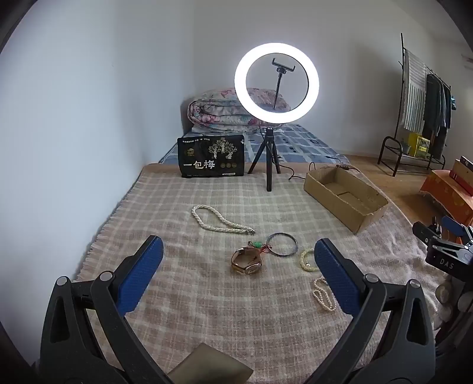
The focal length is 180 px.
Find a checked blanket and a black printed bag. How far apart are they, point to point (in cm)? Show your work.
Checked blanket: pixel (207, 310), depth ~ 25.4 cm
Black printed bag: pixel (211, 156), depth ~ 62.7 cm
Gap across the image ~ 31.6 cm
Depth gap = 62.7 - 25.4 = 37.3 cm
Straight-line distance = sqrt(gap across the image**2 + depth gap**2) = sqrt(31.6**2 + 37.3**2) = 48.9 cm
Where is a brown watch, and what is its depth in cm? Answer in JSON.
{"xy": [246, 261], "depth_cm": 34.7}
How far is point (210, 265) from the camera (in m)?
0.33
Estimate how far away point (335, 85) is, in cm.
149.0
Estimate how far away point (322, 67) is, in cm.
140.2
